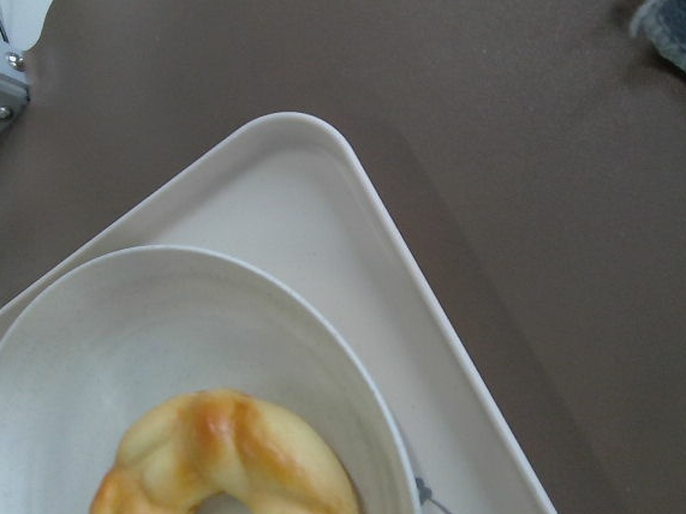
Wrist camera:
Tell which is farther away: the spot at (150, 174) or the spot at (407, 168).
The spot at (150, 174).
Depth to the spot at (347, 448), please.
~18.5 centimeters.
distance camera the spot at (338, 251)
~20.4 centimeters.
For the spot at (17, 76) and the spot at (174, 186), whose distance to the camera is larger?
The spot at (17, 76).
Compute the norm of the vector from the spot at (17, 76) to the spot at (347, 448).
~23.2 centimeters.
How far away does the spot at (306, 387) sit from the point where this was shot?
~19.5 centimeters.
